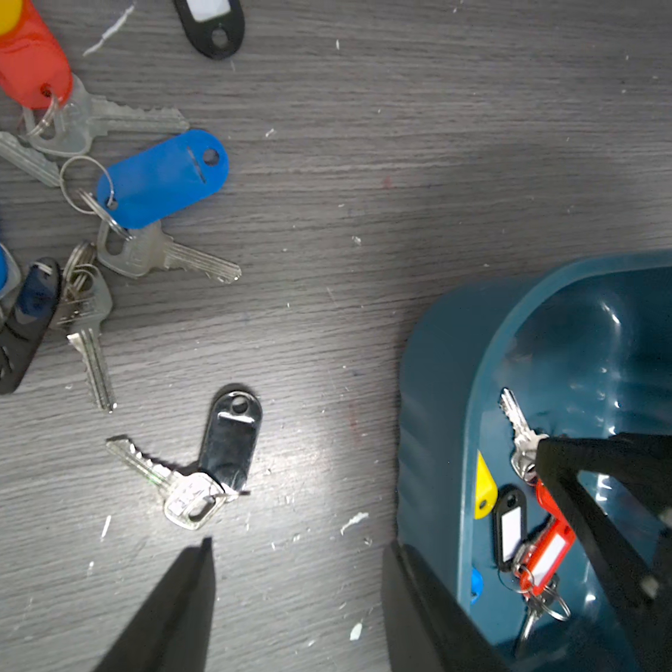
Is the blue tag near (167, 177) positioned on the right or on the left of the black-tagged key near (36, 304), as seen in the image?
right
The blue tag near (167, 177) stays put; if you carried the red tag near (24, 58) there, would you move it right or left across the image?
right
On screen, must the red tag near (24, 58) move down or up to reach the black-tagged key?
down
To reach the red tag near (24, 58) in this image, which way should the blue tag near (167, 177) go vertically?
up
